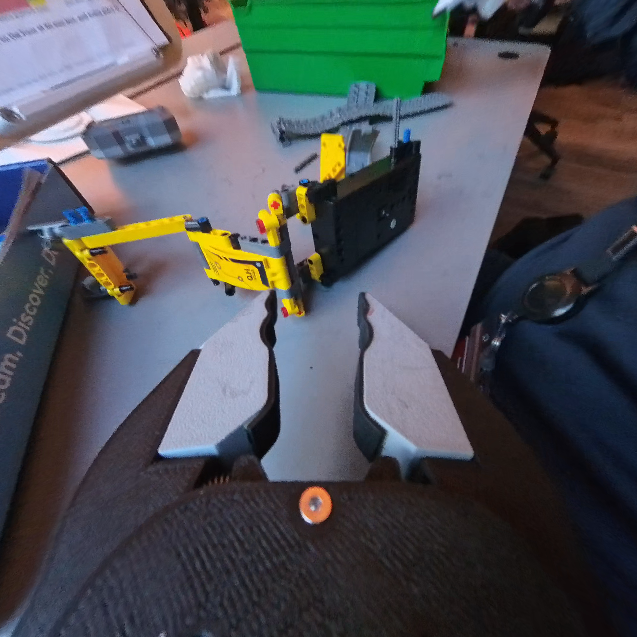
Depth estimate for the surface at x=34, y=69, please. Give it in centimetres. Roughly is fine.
approximately 26 cm

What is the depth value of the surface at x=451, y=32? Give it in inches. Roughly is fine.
approximately 22 in

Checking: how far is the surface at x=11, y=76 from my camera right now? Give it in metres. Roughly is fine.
approximately 0.25 m

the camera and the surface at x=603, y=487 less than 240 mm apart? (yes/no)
yes

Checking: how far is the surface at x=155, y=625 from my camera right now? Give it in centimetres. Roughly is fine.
approximately 4 cm

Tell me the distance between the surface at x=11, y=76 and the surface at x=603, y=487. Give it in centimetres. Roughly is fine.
approximately 55 cm

